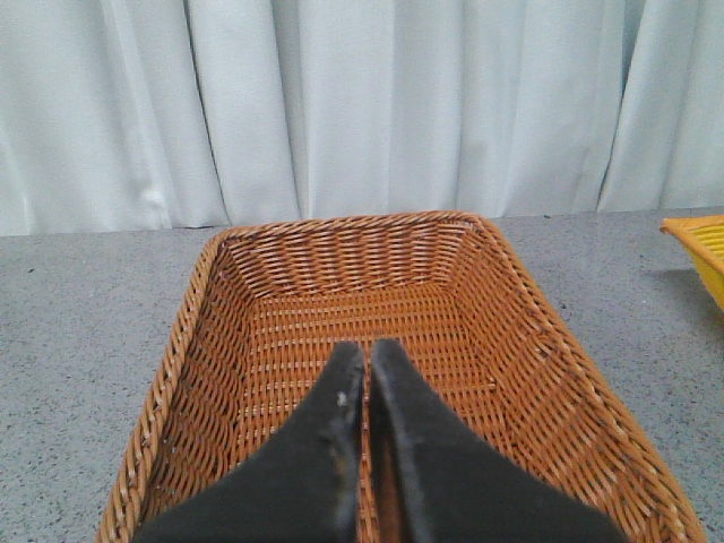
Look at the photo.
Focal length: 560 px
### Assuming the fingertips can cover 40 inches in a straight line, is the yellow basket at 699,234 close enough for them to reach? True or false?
True

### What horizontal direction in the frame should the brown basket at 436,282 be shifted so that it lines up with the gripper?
Left

